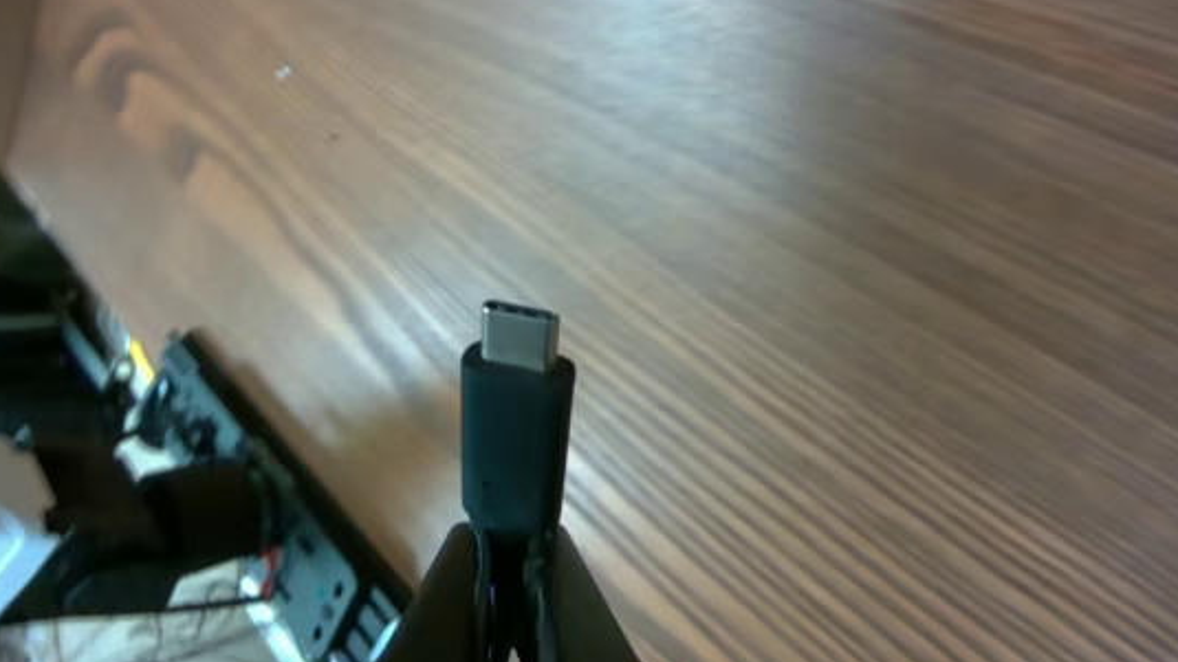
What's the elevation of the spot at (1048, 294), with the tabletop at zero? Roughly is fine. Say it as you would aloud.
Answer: Zero centimetres.
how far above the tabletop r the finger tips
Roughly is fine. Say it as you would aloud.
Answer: Twenty-one centimetres.
